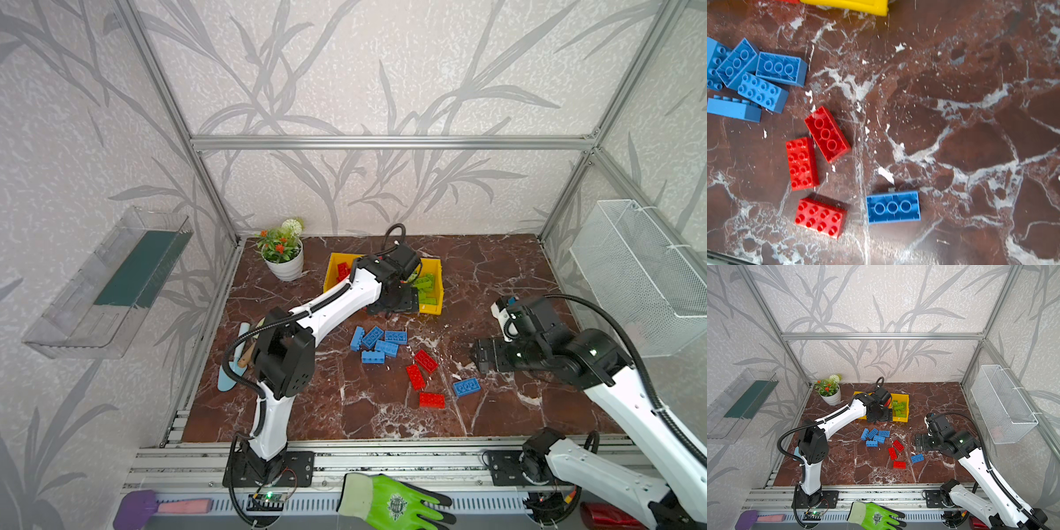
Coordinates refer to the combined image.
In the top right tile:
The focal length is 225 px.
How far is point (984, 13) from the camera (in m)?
0.278
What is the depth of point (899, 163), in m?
0.295
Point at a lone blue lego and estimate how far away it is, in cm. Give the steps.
Position in the image: (893, 207)
Edges: (866, 209), (918, 205)
Apparent size = sqrt((918 - 866)**2 + (209 - 205)**2) = 52 px
True size ~ 6.5 cm
Distance from the camera = focal length * true size / apparent size = 225 * 6.5 / 52 = 28.1 cm
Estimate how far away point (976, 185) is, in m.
0.276
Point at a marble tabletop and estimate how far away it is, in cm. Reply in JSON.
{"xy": [1048, 123], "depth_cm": 26.2}
